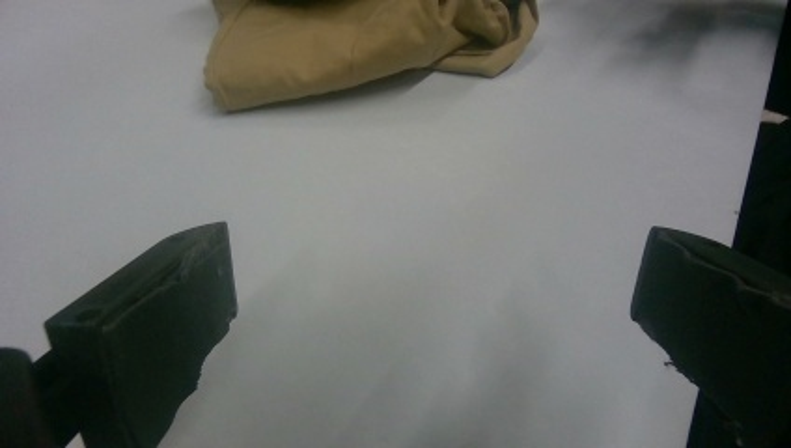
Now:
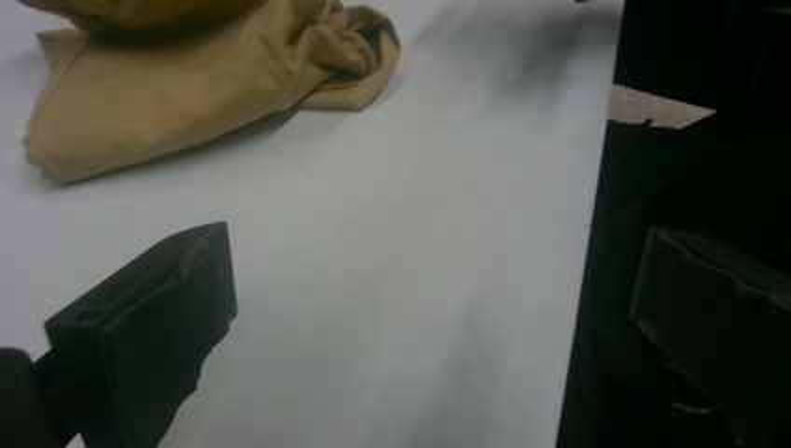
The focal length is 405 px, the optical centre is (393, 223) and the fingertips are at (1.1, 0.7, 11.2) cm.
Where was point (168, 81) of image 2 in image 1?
[324, 29]
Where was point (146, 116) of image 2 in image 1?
[303, 57]
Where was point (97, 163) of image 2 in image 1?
[259, 95]
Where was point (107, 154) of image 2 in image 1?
[268, 87]
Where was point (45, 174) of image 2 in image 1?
[216, 100]
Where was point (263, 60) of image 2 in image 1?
[417, 13]
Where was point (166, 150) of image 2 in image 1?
[316, 91]
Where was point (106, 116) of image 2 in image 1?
[271, 54]
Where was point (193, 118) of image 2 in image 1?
[346, 61]
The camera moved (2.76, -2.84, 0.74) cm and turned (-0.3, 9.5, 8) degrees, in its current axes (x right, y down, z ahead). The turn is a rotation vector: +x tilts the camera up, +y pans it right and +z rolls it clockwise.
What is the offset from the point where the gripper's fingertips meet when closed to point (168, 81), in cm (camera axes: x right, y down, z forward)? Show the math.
In image 1: (324, 29)
Lens distortion: small
With the camera's turn undone = (324, 29) rotated by (0.3, -9.5, -8) degrees = (224, 34)
Shift in x = 224 - 168 = 56 px
Pixels from centre = 224 - 393 = -169 px
Depth = (focal length * move right - pixels from centre * move ahead) / shift = (405 * 2.76 - (-169) * 0.74) / 56 = (1117.8 - (-125.06)) / 56 = 1242.86 / 56 = 22.2 cm
Right of the camera = (x - centre x) * depth / focal length = (168 - 393) * 22.2 / 405 = -12.3 cm
Down from the camera = (y - centre y) * depth / focal length = (81 - 223) * 22.2 / 405 = -7.8 cm
From the fingertips = (right, down, depth) - fingertips = (-12.3, -7.8, 22.2) - (1.1, 0.7, 11.2) = (-13.4, -8.5, 11.0) cm
Between the fingers? no
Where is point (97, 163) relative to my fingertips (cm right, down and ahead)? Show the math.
In image 1: (259, 95)
Lens distortion: small
With the camera's turn undone = (259, 95) rotated by (0.3, -9.5, -8) degrees = (161, 109)
Shift in x = 161 - 97 = 64 px
Pixels from centre = 161 - 393 = -232 px
Depth = (focal length * move right - pixels from centre * move ahead) / shift = (405 * 2.76 - (-232) * 0.74) / 64 = (1117.8 - (-171.68)) / 64 = 1289.48 / 64 = 20.1 cm
Right of the camera = (x - centre x) * depth / focal length = (97 - 393) * 20.1 / 405 = -14.7 cm
Down from the camera = (y - centre y) * depth / focal length = (163 - 223) * 20.1 / 405 = -3.0 cm
From the fingertips = (right, down, depth) - fingertips = (-14.7, -3.0, 20.1) - (1.1, 0.7, 11.2) = (-15.8, -3.7, 8.9) cm
Between the fingers? no
